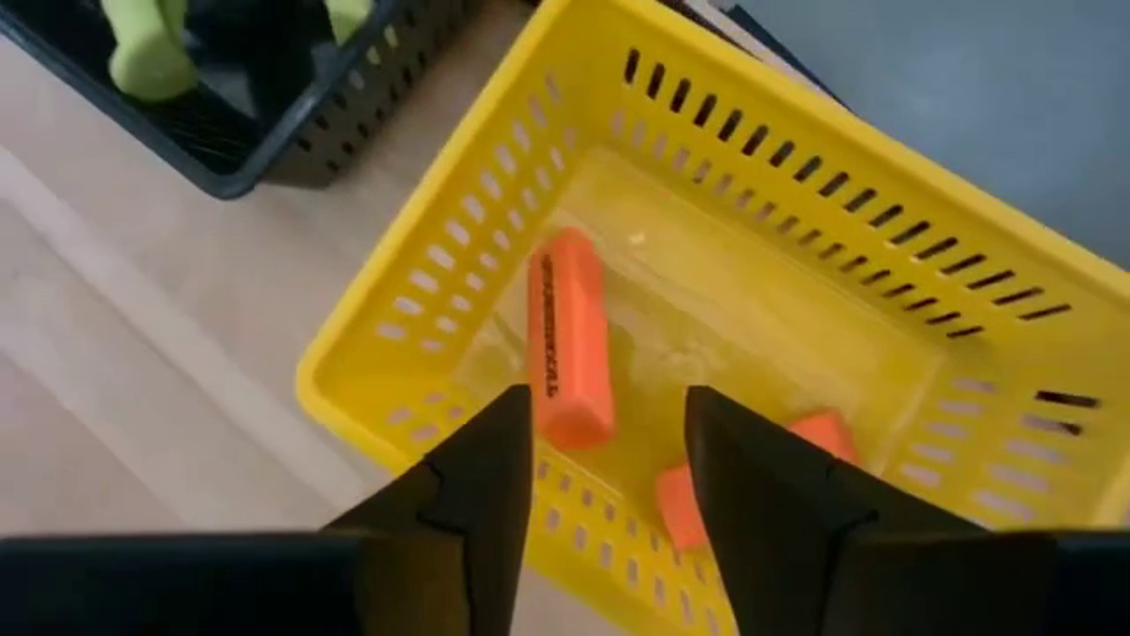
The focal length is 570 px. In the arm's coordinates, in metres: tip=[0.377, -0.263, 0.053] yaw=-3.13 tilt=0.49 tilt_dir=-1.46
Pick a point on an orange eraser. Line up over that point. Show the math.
Orange eraser: at (567, 324)
Where the gripper would land: (612, 407)
Error right in the image ≈ -0.012 m
Error up in the image ≈ 0.021 m
Image right, in the arm's axes = (cos(yaw), sin(yaw)) = (cos(-3.13), sin(-3.13)) = (-1.000, -0.012)
Image up, in the arm's axes = (-sin(yaw), cos(yaw)) = (0.012, -1.000)
Move = error right * image right + error up * image up = -0.012 * (-1.000, -0.012) + 0.021 * (0.012, -1.000) = (0.012, -0.021) m
Target = tip + move = (0.377, -0.263) + (0.012, -0.021) = (0.389, -0.284) m
Length of the move = sqrt(0.012^2 + (-0.021)^2) = 0.024 m
Lined up before moving (within 0.02 m)? 0.024 >= 0.02, so no
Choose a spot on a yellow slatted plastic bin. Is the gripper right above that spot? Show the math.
Yellow slatted plastic bin: at (830, 281)
Where the gripper would land: (612, 407)
Error right in the image ≈ 0.065 m
Error up in the image ≈ 0.036 m
Image right, in the arm's axes = (cos(yaw), sin(yaw)) = (cos(-3.13), sin(-3.13)) = (-1.000, -0.012)
Image up, in the arm's axes = (-sin(yaw), cos(yaw)) = (0.012, -1.000)
Move = error right * image right + error up * image up = 0.065 * (-1.000, -0.012) + 0.036 * (0.012, -1.000) = (-0.065, -0.037) m
Target = tip + move = (0.377, -0.263) + (-0.065, -0.037) = (0.312, -0.300) m
Length of the move = sqrt((-0.065)^2 + (-0.037)^2) = 0.075 m
Lined up (within 0.02 m)? 0.075 >= 0.02, so no
